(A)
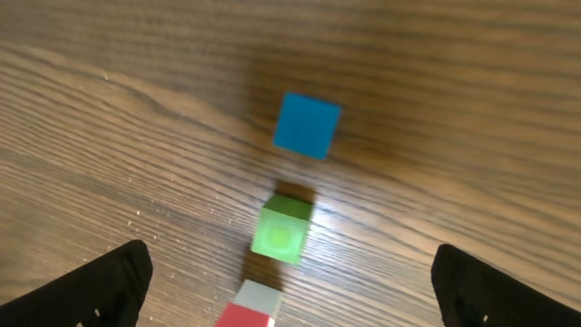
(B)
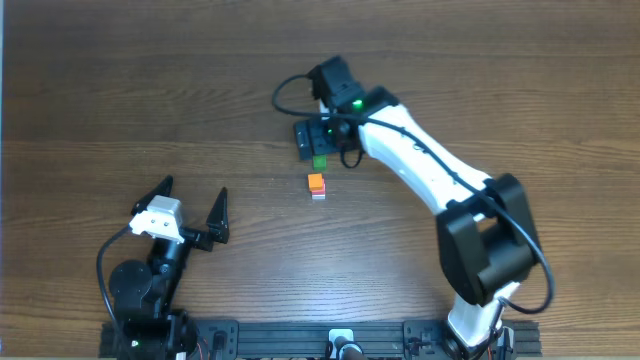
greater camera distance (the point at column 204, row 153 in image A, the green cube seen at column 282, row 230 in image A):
point at column 204, row 153 in image A
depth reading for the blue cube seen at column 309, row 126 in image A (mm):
143
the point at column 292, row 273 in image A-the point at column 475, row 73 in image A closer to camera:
point at column 475, row 73 in image A
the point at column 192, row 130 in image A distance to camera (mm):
182
